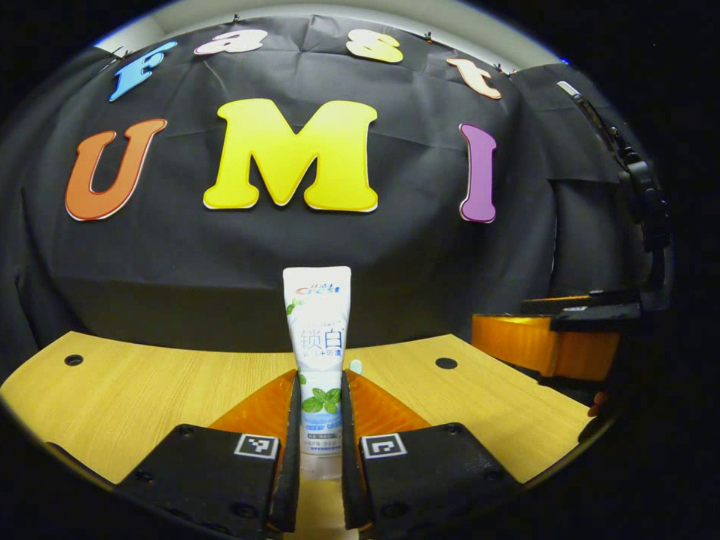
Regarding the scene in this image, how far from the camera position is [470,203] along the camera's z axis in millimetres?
544

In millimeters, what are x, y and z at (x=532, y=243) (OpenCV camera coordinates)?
(606, -104, 678)

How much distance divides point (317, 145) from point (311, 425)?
0.517 meters

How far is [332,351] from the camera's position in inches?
4.68

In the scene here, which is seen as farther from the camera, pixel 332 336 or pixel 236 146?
pixel 236 146

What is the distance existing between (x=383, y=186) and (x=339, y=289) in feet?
1.388

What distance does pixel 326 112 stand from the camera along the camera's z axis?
41.8cm

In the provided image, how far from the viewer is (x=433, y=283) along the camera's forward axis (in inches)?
23.28

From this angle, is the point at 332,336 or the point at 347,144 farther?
the point at 347,144

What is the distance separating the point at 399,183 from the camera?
494 millimetres

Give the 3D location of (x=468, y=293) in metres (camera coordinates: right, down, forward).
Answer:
(0.312, 0.072, 0.638)

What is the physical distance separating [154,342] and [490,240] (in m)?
0.916

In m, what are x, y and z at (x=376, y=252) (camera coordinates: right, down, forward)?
(0.036, -0.043, 0.519)

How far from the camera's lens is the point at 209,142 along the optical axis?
1.233 feet

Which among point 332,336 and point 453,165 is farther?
point 453,165

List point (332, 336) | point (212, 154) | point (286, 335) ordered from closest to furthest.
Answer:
point (332, 336), point (212, 154), point (286, 335)

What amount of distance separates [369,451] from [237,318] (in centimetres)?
48.3

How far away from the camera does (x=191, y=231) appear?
390mm

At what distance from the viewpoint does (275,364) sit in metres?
0.469

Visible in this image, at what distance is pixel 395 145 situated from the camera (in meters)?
0.470

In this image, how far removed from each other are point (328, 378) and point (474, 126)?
733 mm

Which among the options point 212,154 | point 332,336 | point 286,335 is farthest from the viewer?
point 286,335

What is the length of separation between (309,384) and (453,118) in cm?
71.1
